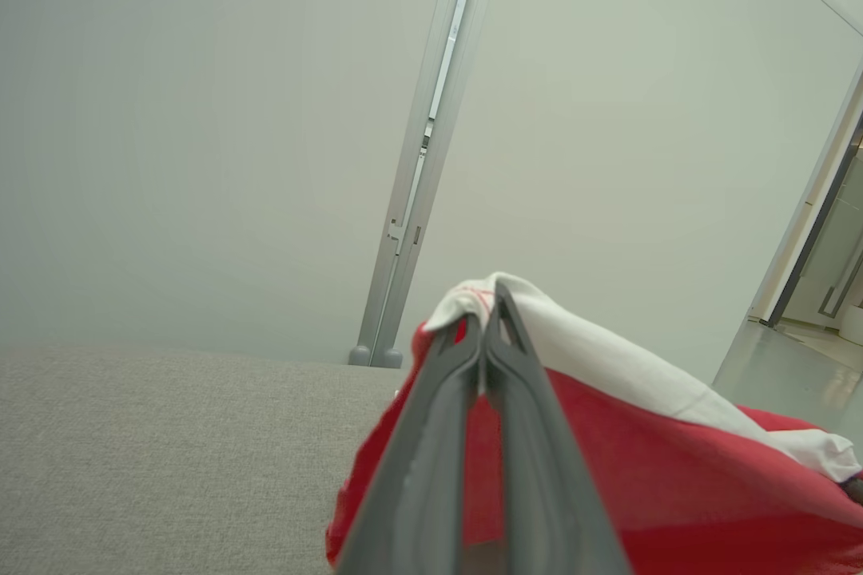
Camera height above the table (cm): 24.3
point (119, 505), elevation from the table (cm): 0.0
